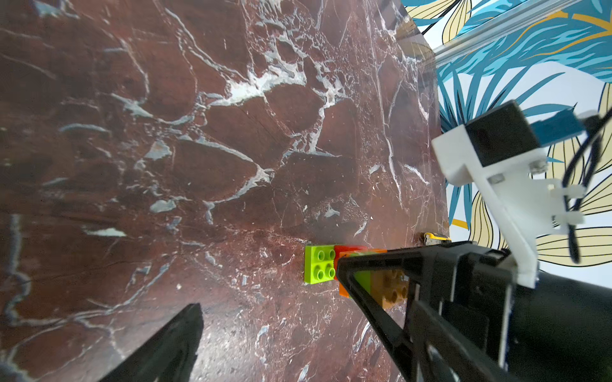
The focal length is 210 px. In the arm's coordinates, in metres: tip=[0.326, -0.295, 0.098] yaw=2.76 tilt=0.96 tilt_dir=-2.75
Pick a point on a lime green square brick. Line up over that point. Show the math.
Lime green square brick: at (319, 255)
Where the gripper would land: (223, 278)
Offset right in the picture ≈ 0.089 m
Offset up in the picture ≈ 0.007 m
Picture right, in the arm's axes = (cos(yaw), sin(yaw)) = (cos(2.76), sin(2.76)) = (-0.928, 0.372)
Picture up, in the arm's axes = (-sin(yaw), cos(yaw)) = (-0.372, -0.928)
Move = offset right × picture right + offset up × picture up = 0.089 × (-0.928, 0.372) + 0.007 × (-0.372, -0.928) = (-0.085, 0.027) m
Goal = tip + move = (0.326, -0.295) + (-0.085, 0.027) = (0.241, -0.268) m
Length of the move = √((-0.085)² + 0.027²) = 0.089 m
Already lined up (within 0.02 m)? 0.089 ≥ 0.02, so no
